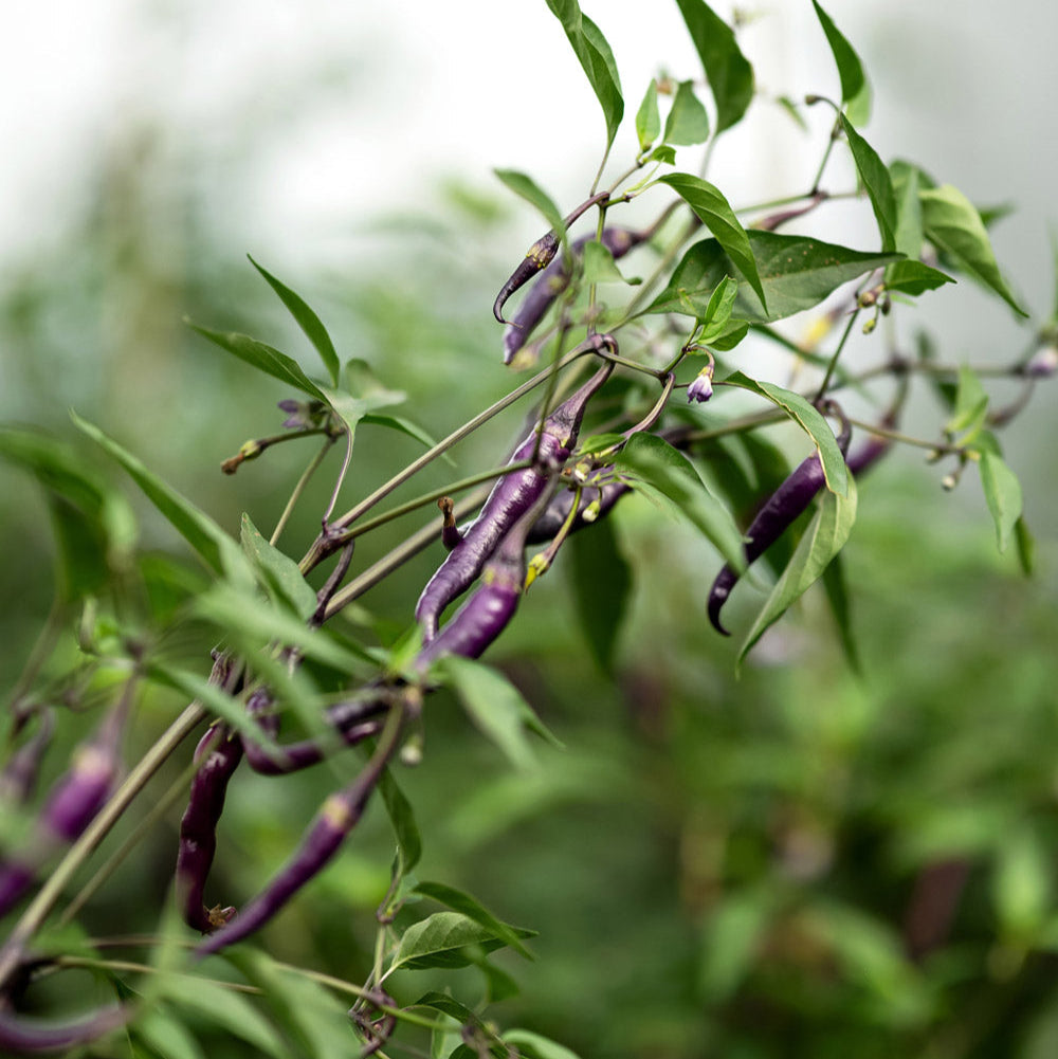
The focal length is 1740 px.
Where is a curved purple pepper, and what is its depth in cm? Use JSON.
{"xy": [506, 505], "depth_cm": 38.1}
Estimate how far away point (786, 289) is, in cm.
41.9
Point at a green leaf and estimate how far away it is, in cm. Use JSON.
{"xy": [778, 272], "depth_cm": 42.1}
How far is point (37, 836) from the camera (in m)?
0.312
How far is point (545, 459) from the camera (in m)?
0.383
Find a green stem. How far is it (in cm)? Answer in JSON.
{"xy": [433, 454], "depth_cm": 39.0}
